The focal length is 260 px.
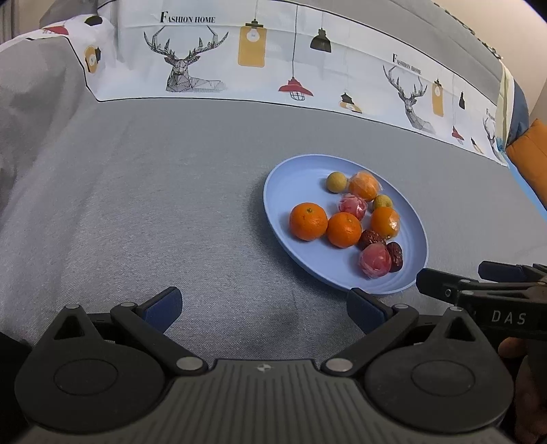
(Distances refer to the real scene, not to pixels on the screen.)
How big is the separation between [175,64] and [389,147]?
487 mm

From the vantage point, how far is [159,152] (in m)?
0.30

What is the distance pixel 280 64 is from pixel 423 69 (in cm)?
48.7

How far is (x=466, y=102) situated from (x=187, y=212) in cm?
105.0

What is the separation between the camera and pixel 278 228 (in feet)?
0.83

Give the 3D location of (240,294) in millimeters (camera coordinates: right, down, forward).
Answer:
(-22, 54, 205)

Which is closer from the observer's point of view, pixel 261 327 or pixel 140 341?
pixel 140 341

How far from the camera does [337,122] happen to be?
0.47 meters

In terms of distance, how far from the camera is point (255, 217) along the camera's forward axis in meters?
0.26

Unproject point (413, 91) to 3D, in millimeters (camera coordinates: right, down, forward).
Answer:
(445, -417, 594)

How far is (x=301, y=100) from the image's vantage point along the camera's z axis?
0.49m

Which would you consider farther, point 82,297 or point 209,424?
point 82,297

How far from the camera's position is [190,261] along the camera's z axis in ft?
0.71

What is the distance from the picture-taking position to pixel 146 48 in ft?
1.37

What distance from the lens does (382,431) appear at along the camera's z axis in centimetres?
3.5

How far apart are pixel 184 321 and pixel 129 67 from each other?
1.823 ft

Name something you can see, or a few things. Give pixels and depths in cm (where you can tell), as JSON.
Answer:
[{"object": "light blue plate", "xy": [294, 184], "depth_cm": 29.9}, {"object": "orange cushion", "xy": [530, 150]}]

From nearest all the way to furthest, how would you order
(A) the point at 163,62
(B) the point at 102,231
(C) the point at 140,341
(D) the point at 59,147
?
(C) the point at 140,341 → (B) the point at 102,231 → (D) the point at 59,147 → (A) the point at 163,62
